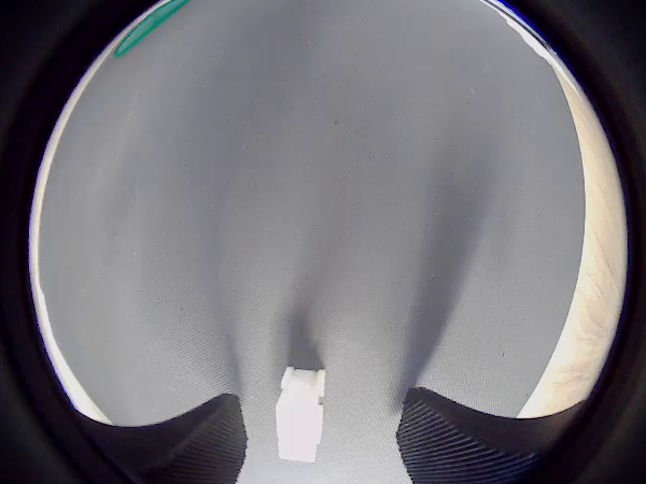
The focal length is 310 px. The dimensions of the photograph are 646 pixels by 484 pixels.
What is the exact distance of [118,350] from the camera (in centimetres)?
8.7

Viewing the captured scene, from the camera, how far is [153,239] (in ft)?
0.279

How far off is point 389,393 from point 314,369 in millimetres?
25

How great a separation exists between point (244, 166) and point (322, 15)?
0.239 ft

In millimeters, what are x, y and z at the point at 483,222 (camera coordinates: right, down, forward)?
(48, -6, 80)

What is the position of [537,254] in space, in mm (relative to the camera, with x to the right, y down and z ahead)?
(75, 4, 79)

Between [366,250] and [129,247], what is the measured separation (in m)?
0.082

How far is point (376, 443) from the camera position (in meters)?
0.082

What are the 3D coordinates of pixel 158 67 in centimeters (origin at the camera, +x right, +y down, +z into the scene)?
(-7.7, -8.2, 8.6)

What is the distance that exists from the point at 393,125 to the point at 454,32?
0.226 ft

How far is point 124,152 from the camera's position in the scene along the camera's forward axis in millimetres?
86

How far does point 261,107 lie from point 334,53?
0.032 metres

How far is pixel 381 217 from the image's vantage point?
3.21 inches

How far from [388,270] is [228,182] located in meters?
0.051

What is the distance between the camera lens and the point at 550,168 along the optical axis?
0.078 m

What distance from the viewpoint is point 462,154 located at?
80 mm

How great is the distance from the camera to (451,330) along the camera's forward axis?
81 millimetres

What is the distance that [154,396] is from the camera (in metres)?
0.086
